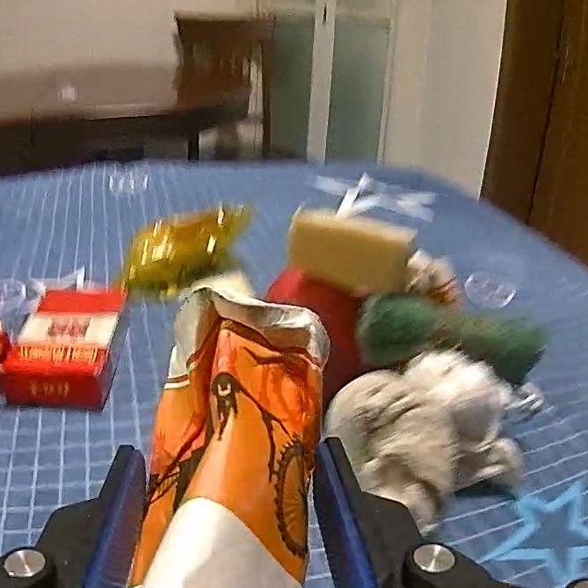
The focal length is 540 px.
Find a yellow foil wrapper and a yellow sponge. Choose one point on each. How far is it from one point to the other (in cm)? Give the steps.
Yellow foil wrapper: at (182, 246), depth ≈ 37.2 cm
Yellow sponge: at (349, 250), depth ≈ 22.9 cm
Offset in the image plane ≈ 8.8 cm
Depth offset = 37.2 − 22.9 = 14.3 cm
Distance = √(offset in the image plane² + depth offset²) = √(8.8² + 14.3²) = 16.8 cm
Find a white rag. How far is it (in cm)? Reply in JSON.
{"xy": [428, 426], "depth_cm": 18.9}
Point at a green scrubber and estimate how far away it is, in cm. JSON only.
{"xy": [454, 330], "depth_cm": 22.0}
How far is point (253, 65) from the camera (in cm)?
201.0
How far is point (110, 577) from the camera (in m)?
0.08
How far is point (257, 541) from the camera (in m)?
0.09
